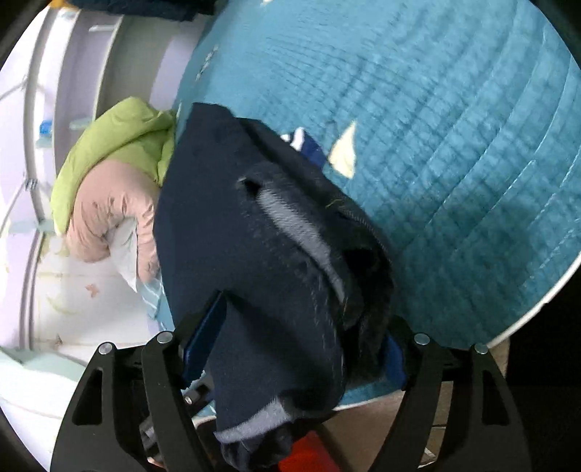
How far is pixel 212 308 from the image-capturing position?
0.317ft

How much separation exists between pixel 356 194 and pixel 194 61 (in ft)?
3.026

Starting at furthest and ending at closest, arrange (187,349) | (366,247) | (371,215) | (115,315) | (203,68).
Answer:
(115,315), (203,68), (371,215), (366,247), (187,349)

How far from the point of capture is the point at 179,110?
2.184ft

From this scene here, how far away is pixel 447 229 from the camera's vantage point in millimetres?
82

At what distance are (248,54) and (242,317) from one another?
0.330 m

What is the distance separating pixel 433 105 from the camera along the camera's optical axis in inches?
3.07

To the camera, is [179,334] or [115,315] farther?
[115,315]

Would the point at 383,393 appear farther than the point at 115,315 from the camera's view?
No

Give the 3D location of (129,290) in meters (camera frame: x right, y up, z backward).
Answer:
(-0.890, -0.295, -0.986)

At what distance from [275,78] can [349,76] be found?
0.099 metres

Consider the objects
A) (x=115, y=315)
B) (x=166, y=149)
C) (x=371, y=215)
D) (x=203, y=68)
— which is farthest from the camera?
(x=115, y=315)

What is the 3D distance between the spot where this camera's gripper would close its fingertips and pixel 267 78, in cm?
21.7

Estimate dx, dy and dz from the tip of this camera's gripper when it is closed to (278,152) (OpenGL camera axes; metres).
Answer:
(-0.010, 0.100, -0.030)

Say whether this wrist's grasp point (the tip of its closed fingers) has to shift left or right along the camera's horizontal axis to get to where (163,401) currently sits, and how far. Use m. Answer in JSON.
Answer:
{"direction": "left", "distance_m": 0.036}

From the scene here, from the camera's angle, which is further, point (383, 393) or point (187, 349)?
point (383, 393)

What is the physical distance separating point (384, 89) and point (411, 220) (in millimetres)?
75

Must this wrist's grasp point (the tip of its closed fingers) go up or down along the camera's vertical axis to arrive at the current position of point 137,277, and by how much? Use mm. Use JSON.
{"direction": "down", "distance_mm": 126}

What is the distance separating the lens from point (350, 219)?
104 millimetres

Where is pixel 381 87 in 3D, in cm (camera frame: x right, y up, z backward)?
(5.2, 8.5, -9.9)

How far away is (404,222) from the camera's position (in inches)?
3.86

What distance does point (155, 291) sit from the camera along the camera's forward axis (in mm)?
869

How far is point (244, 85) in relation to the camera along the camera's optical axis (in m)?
0.235

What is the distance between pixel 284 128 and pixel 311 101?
36 millimetres

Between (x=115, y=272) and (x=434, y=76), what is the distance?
1450mm

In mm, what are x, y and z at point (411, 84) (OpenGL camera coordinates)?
(64, 80, -84)

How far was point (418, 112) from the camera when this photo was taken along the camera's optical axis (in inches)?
3.35
